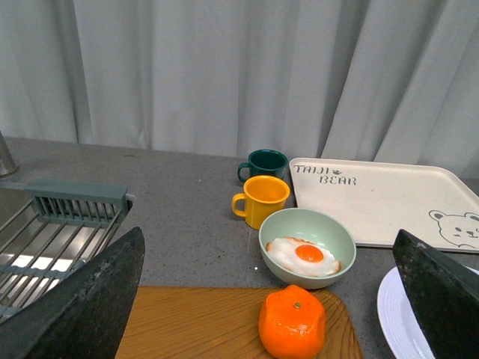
**How much should the claw move across and up or down to aim at the plate @ [393, 314]? Report lengths in cm.**
right 17.3 cm, then down 24.4 cm

**I'd like the distance from the camera to the plate @ [393, 314]. Report lengths in cm.**
roughly 35.2 cm

